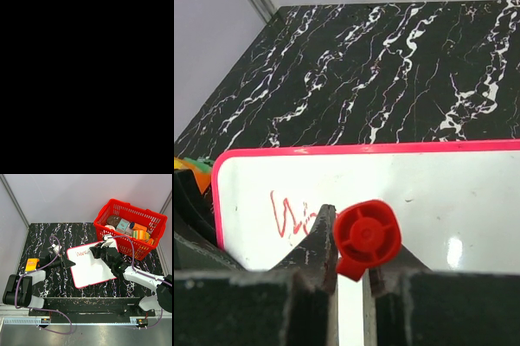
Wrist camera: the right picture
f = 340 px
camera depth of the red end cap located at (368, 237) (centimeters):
8.1
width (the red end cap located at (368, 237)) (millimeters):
16
